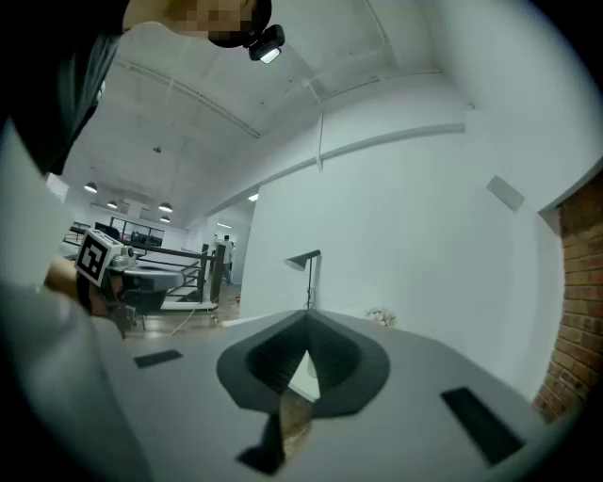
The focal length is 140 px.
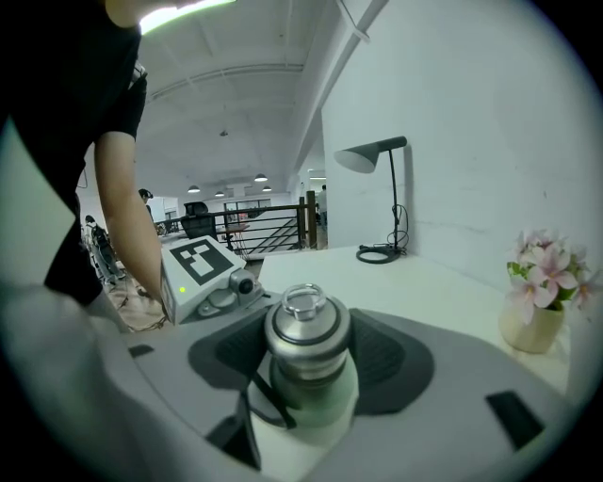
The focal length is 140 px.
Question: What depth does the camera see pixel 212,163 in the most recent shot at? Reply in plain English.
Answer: 13.8 ft, roughly.

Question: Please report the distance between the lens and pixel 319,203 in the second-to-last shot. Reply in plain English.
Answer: It's 4.0 ft away.

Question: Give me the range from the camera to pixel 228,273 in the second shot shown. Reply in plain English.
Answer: Estimated at 0.5 ft.

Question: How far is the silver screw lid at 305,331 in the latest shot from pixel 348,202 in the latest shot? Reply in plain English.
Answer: It comes to 3.6 ft.

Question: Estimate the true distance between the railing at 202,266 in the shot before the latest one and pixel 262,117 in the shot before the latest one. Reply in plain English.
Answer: My estimate is 10.9 ft.

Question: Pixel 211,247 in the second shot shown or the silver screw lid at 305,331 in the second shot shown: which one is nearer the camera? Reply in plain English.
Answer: The silver screw lid at 305,331 in the second shot shown, by the look of it.

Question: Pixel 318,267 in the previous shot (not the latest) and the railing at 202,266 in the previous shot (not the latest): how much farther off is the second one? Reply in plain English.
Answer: 5.6 ft more distance.

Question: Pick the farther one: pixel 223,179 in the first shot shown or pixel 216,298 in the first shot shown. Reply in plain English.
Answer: Pixel 223,179 in the first shot shown, I'd say.

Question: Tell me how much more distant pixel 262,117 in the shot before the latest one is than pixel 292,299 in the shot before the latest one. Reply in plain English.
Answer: About 3.0 ft further away.

